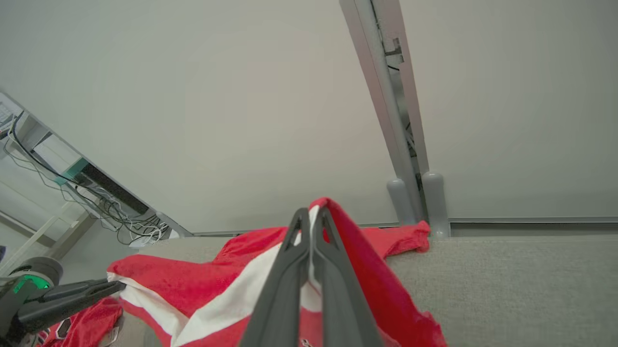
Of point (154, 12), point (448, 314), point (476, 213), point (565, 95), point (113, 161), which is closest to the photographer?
point (448, 314)

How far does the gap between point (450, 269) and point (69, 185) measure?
1.73 m

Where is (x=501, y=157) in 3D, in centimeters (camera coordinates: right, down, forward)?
(33.0, -2.4, 39.8)

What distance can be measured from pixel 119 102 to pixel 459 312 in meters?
0.77

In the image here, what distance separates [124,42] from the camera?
445 millimetres

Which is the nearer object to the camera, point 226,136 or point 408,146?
point 408,146

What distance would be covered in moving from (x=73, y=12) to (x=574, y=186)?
0.96m

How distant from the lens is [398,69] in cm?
35.4

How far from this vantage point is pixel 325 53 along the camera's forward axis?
36.3 cm

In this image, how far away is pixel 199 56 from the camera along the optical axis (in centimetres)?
42.6

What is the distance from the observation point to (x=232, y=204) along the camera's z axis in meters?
0.79

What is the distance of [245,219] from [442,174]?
0.63 meters

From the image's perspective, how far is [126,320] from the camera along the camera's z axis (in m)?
0.39

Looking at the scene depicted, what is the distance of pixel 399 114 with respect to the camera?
405 millimetres

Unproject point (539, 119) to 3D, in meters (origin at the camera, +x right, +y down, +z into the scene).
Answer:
(0.337, -0.077, 0.335)

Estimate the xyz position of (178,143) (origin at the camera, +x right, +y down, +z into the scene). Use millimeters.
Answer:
(-344, -76, 631)

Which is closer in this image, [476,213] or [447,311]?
[447,311]

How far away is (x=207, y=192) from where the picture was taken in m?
0.78

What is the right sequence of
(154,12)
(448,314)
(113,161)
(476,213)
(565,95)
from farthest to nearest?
(113,161) > (476,213) > (154,12) > (565,95) > (448,314)

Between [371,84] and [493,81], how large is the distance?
16.7 centimetres

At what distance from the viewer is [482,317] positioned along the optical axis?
213mm

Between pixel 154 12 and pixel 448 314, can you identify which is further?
pixel 154 12

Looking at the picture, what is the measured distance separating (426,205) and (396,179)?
0.10 meters
